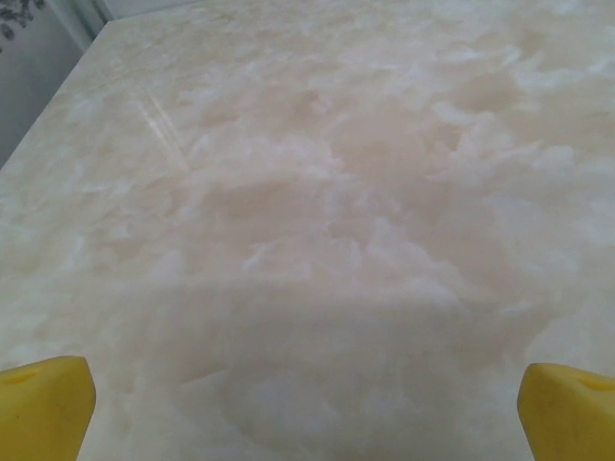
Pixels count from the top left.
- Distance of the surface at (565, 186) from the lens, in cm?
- 19.8 cm
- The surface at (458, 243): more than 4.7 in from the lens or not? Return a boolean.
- True
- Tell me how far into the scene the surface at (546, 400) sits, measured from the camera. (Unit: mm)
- 86 mm
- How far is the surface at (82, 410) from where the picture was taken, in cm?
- 9.2 cm
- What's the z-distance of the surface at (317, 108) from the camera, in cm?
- 27.7 cm
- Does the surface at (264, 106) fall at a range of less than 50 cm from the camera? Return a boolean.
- True
